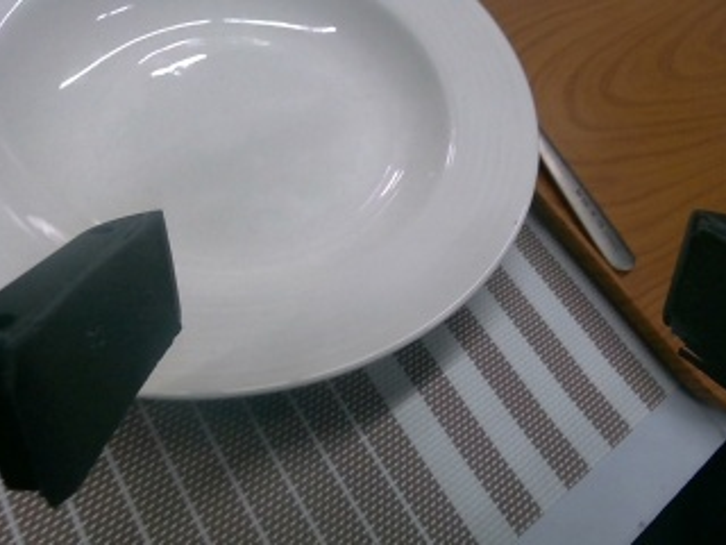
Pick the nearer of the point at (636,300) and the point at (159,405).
The point at (159,405)
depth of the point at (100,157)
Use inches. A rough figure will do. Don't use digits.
Seven inches
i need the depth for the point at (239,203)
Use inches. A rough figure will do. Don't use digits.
Seven inches
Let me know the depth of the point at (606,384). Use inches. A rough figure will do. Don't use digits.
Seven inches
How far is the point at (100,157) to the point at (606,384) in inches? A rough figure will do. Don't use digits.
Eight inches
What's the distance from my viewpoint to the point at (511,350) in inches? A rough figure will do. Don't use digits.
Seven inches
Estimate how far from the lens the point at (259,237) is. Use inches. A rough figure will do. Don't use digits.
Seven inches
